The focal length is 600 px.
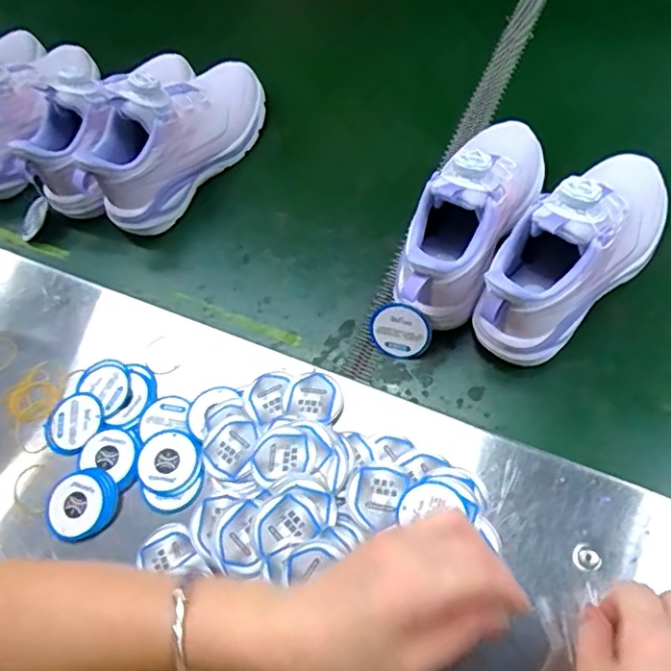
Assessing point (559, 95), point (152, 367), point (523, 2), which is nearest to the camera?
point (152, 367)

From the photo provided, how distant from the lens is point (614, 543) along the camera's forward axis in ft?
1.258

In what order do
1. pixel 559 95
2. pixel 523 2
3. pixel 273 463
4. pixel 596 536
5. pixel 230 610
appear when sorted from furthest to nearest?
pixel 523 2 > pixel 559 95 > pixel 273 463 > pixel 596 536 > pixel 230 610

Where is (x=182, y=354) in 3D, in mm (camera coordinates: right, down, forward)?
(-129, 16, 500)

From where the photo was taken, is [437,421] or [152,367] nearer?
[437,421]

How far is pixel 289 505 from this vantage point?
16.27 inches

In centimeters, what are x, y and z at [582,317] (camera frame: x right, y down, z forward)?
(19.1, -1.4, 46.2)

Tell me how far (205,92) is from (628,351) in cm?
44.2

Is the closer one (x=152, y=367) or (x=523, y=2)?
(x=152, y=367)

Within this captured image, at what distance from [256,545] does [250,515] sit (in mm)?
20

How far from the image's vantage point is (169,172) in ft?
1.827

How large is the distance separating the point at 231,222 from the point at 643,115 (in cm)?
40.2

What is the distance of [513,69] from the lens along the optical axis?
0.600 metres

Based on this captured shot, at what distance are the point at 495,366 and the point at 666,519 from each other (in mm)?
156

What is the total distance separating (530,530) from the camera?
394 mm

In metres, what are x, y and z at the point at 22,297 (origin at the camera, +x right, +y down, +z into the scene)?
(-0.292, -0.035, 0.557)

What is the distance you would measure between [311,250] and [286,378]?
142 mm

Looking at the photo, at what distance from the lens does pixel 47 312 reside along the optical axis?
0.544 meters

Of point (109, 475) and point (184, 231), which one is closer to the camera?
point (109, 475)

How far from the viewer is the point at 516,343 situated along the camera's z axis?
443 mm

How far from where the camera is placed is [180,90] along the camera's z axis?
554 mm

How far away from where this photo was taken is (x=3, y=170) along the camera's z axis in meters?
0.594

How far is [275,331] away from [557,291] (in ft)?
0.777
